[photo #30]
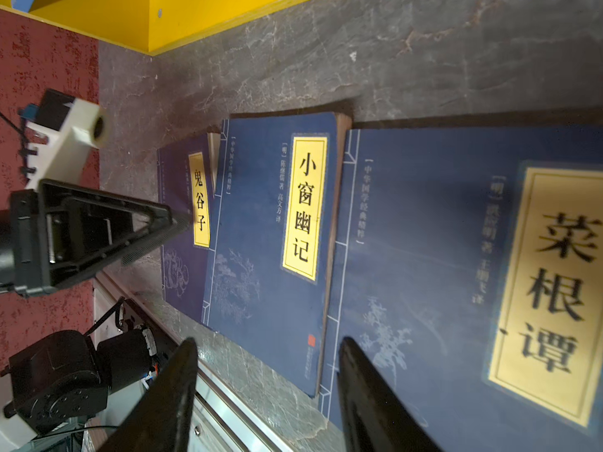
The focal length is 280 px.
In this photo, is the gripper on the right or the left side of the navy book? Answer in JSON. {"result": "right"}
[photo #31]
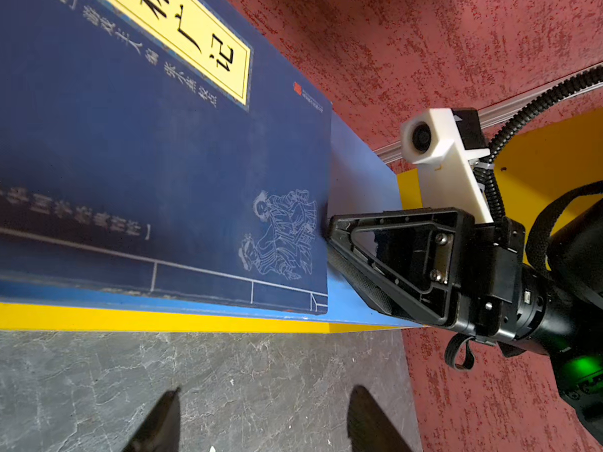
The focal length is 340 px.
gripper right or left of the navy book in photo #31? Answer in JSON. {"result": "right"}
